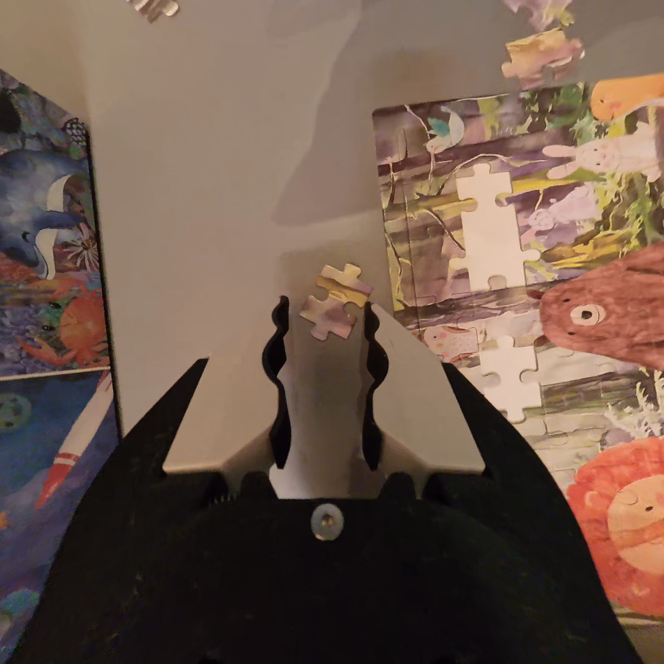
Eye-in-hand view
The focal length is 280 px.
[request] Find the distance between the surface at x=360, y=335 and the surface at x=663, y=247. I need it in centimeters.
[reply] 17.7 centimetres
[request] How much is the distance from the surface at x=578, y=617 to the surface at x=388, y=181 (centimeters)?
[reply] 18.1 centimetres
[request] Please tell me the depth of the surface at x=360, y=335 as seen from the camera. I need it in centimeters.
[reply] 16.1 centimetres
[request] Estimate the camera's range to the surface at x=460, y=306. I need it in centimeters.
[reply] 15.9 centimetres
